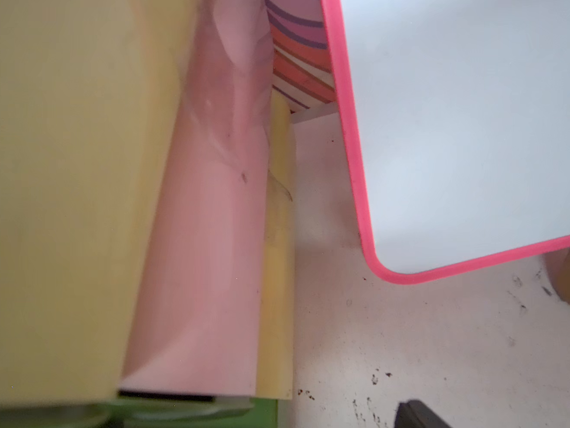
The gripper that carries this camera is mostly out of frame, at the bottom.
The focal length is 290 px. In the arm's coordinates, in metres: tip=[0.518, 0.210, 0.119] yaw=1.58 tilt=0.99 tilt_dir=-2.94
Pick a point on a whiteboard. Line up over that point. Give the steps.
Whiteboard: pixel (517, 102)
Where the gripper would land: (309, 421)
Offset right in the picture: about 0.100 m
Offset up in the picture: about 0.096 m
Picture right, in the arm's axes = (cos(yaw), sin(yaw)) = (cos(1.58), sin(1.58)) = (-0.009, 1.000)
Picture up, in the arm's axes = (-sin(yaw), cos(yaw)) = (-1.000, -0.009)
Move = offset right * picture right + offset up * picture up = 0.100 * (-0.009, 1.000) + 0.096 * (-1.000, -0.009) = (-0.097, 0.099) m
Goal = tip + move = (0.518, 0.210) + (-0.097, 0.099) = (0.421, 0.309) m
Length of the move = sqrt((-0.097)^2 + 0.099^2) = 0.139 m
Lined up already (within 0.02 m)? 0.139 >= 0.02, so no
